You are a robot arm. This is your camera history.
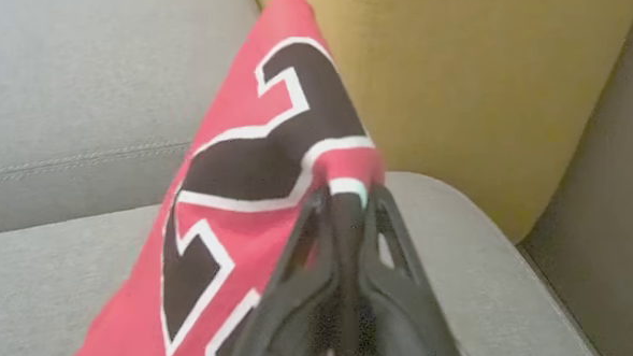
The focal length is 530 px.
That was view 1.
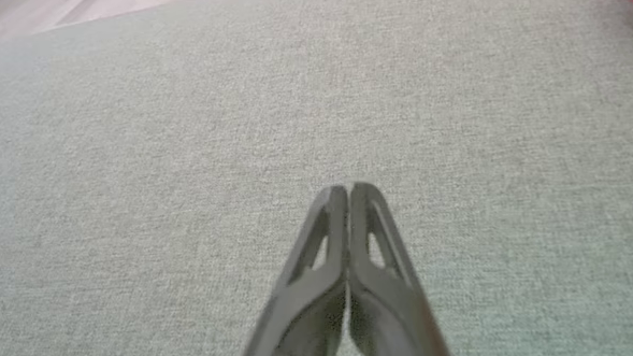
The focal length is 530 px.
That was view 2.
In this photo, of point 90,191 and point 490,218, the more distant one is point 90,191.
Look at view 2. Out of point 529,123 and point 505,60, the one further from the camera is point 505,60.
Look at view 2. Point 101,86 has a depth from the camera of 34 cm.
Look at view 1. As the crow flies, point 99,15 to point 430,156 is 42 cm.
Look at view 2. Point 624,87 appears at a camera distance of 21 cm.
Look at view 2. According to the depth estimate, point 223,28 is 35 cm from the camera.
